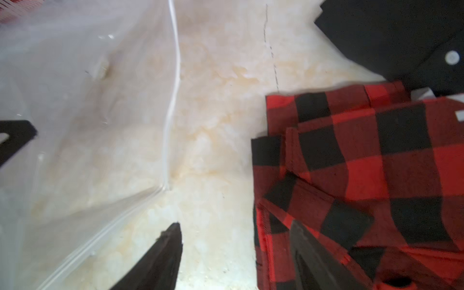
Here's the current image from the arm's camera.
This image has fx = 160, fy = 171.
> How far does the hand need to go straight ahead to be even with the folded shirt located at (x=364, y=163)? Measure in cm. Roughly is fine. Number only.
8
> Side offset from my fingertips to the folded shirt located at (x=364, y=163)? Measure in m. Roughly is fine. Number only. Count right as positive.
+0.13
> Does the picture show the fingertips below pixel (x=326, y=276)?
no
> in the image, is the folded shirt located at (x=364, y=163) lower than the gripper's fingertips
no
